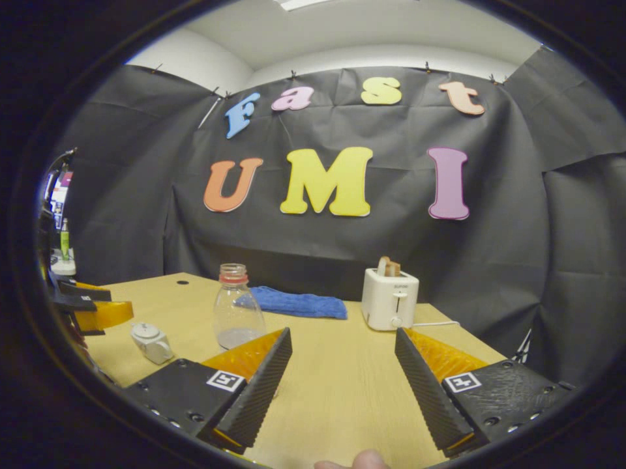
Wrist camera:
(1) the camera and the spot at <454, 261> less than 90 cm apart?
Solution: yes
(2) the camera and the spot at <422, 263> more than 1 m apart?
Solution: no
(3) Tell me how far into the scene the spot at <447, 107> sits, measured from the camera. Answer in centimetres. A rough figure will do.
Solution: 65 cm
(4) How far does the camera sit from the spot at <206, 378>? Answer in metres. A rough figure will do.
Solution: 0.06 m
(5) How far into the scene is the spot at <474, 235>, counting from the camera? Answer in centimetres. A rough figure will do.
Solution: 59 cm
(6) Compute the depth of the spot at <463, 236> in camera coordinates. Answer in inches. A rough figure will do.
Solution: 24 in
